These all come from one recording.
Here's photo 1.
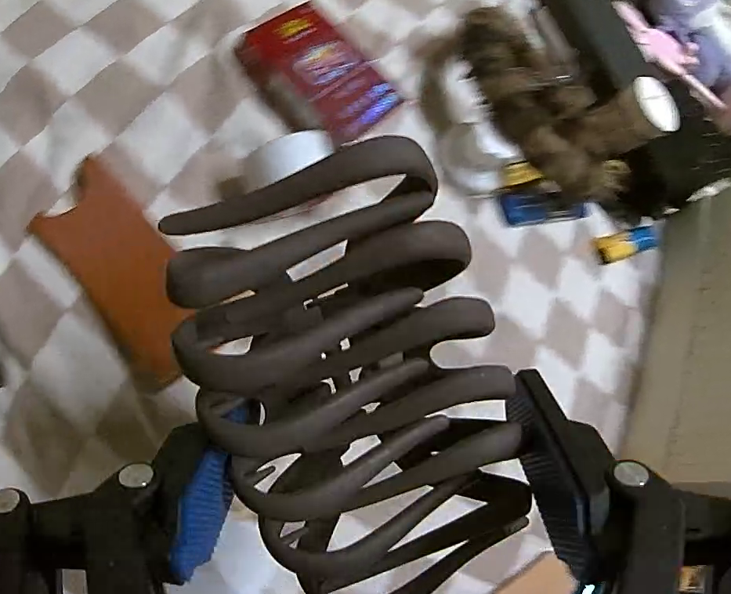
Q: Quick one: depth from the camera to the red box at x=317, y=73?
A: 24.5 cm.
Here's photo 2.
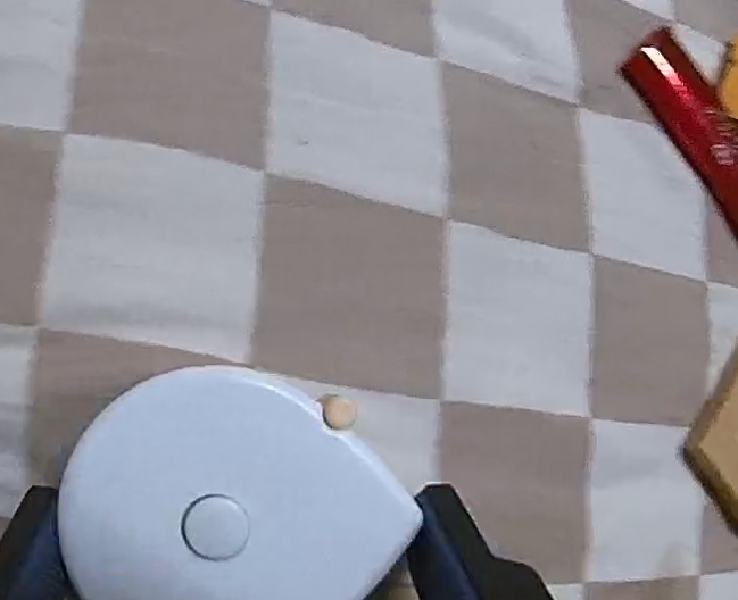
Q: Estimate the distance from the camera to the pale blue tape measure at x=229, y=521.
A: 10.0 cm from the camera.
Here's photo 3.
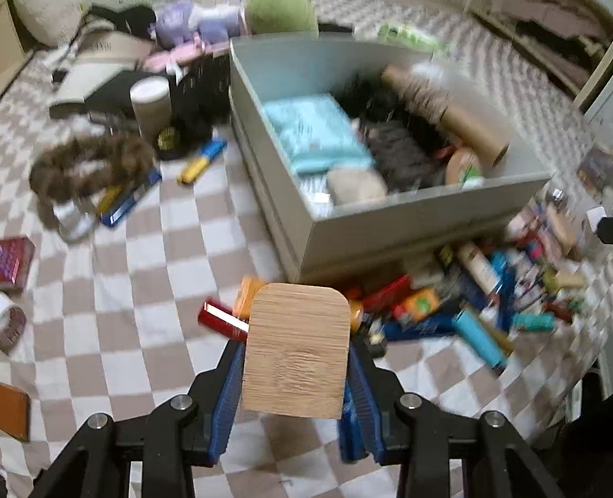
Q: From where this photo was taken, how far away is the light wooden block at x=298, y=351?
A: 11.4 cm from the camera.
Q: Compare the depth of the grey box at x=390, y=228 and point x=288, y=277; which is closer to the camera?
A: I'd say the grey box at x=390, y=228.
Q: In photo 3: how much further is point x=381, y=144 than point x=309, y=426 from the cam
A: by 11.1 cm
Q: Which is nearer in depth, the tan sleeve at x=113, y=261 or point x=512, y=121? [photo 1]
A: The tan sleeve at x=113, y=261 is nearer the lens.
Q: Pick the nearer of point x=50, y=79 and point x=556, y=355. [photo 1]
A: Point x=50, y=79 is nearer.
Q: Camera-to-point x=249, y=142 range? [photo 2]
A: The depth is 15.5 cm.
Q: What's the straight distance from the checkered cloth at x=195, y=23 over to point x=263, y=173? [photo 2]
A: Estimated: 4.1 cm.
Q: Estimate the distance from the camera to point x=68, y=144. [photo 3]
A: Roughly 26.4 cm from the viewpoint.
